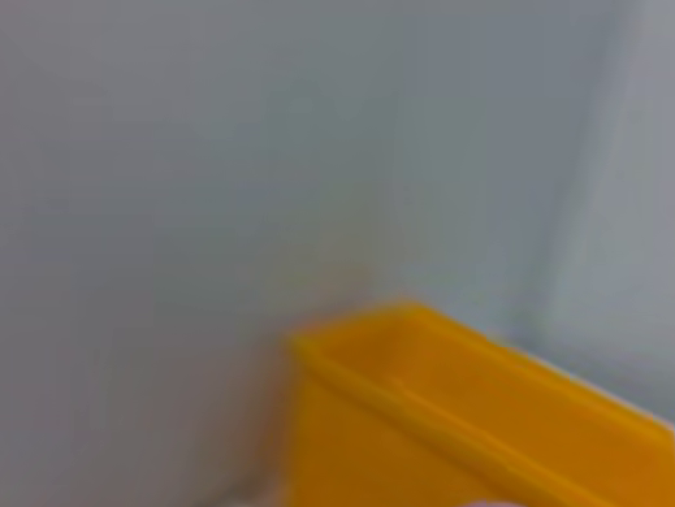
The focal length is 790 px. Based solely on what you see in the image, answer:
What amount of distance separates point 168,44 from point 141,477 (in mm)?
233

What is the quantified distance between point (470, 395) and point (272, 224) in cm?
19.2

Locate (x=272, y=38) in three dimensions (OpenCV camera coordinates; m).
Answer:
(-0.031, -0.102, 0.374)

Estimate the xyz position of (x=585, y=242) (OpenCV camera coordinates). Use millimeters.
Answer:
(259, -12, 840)

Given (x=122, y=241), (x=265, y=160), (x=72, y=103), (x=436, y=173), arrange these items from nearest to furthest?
(x=72, y=103)
(x=122, y=241)
(x=265, y=160)
(x=436, y=173)

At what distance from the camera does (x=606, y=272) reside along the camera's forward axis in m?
0.838

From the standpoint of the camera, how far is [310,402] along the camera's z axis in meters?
0.451

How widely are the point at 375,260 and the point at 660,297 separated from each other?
40.7 cm

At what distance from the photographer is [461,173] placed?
1.981 ft

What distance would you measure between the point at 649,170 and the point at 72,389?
2.065ft

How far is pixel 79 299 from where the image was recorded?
0.340 meters

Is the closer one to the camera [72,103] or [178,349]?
[72,103]

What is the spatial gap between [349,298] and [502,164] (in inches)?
8.21

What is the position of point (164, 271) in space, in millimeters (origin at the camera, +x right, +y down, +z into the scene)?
(-83, 8, 376)

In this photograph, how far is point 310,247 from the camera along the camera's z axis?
1.547 feet

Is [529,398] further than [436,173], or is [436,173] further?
[436,173]

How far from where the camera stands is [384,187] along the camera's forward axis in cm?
51.6

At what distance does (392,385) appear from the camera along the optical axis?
0.561m

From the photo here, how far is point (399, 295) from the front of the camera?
1.965 ft

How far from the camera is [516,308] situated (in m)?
0.851

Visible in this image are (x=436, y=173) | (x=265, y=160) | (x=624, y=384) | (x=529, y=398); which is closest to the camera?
(x=265, y=160)

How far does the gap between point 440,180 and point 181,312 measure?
9.87 inches

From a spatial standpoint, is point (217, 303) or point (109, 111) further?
point (217, 303)
